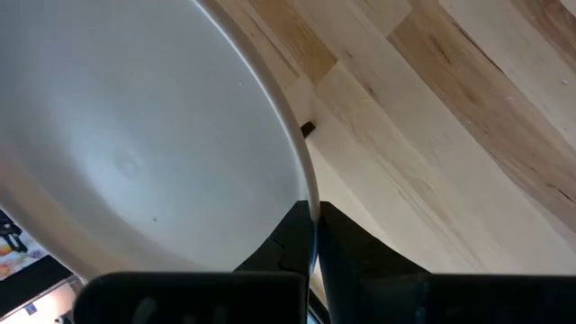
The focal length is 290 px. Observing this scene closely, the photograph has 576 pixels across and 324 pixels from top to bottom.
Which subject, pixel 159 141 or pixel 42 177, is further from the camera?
pixel 42 177

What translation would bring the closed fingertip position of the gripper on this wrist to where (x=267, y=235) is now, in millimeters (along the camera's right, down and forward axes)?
(-20, 11, 15)

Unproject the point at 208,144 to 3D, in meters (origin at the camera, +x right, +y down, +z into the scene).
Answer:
(-0.033, -0.008, 0.117)

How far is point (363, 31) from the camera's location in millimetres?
256

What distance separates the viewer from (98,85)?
0.406 feet

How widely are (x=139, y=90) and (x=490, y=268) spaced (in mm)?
318

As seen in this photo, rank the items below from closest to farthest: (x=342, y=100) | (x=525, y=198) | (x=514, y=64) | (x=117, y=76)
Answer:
(x=117, y=76), (x=514, y=64), (x=525, y=198), (x=342, y=100)

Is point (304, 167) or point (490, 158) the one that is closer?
point (304, 167)

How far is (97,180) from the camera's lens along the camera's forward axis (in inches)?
6.17

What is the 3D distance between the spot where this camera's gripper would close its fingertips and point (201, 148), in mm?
55

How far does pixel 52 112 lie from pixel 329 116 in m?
0.234

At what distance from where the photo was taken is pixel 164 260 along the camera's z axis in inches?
6.49

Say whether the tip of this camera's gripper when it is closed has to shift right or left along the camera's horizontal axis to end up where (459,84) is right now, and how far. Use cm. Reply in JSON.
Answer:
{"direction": "right", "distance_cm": 12.3}

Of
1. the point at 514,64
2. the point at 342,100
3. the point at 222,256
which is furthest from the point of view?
the point at 342,100

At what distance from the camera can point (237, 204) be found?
12.7cm

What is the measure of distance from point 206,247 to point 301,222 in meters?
0.084

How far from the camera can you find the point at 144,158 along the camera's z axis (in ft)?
0.458

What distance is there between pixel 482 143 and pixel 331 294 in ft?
0.709

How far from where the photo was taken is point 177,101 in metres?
0.112

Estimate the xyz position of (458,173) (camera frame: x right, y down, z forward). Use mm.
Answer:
(148, 8, 254)

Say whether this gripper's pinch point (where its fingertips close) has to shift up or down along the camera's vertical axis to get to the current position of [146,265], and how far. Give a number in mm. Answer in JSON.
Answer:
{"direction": "down", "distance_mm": 40}

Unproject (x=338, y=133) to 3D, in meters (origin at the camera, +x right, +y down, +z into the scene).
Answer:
(0.052, -0.033, 0.313)

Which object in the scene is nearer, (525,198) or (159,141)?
(159,141)

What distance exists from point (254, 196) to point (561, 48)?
0.219 m

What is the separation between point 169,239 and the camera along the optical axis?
16.0 centimetres

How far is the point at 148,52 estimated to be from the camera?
104 mm

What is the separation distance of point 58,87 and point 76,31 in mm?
36
